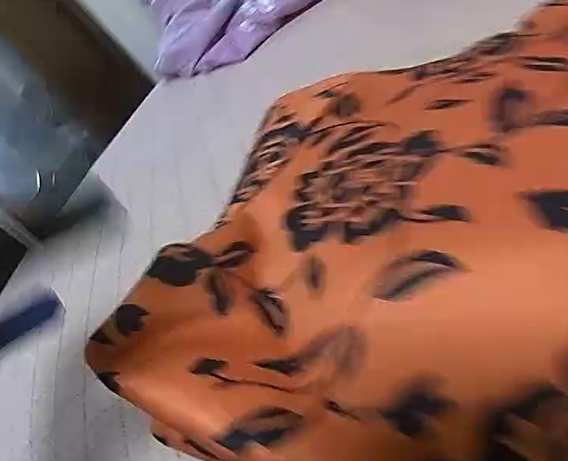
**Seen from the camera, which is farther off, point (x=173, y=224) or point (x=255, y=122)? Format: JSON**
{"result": "point (x=255, y=122)"}

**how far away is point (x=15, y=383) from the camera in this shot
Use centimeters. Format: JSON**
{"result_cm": 40.4}

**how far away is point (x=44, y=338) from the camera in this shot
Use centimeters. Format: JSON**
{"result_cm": 42.7}

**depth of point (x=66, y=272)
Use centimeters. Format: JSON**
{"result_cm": 51.0}

